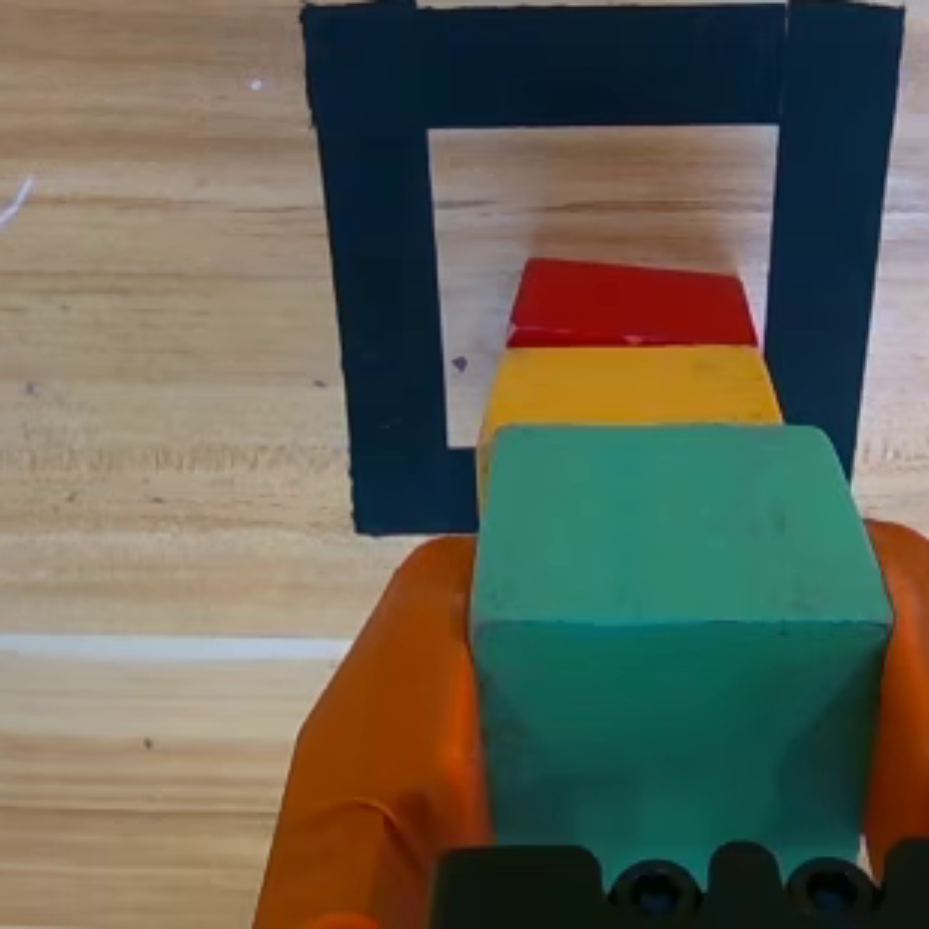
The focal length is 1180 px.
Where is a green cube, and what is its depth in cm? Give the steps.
Location: (684, 615)
Edge pixels: (474, 653), (882, 653)
Span in the image = 882 − 474 = 408 px
Actual span ≈ 4.0 cm
Distance = focal length × actual span ÷ span in the image = 1180 × 4.0 ÷ 408 = 11.6 cm
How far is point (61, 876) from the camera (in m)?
0.296
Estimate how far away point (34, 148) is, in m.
0.212
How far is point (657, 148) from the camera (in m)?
0.210
